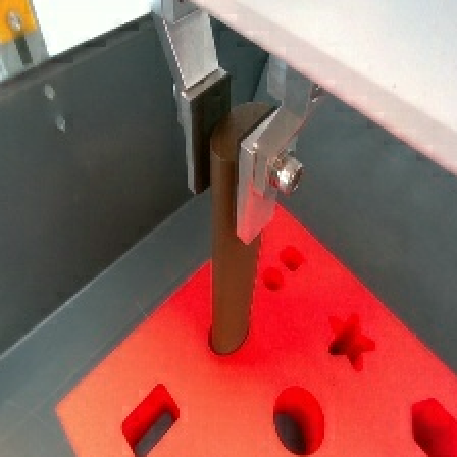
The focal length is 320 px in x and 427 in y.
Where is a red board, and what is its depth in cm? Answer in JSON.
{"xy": [388, 429], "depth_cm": 21.6}
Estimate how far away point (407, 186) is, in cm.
29.9
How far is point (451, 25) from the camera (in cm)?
5.8
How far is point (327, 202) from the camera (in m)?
0.34
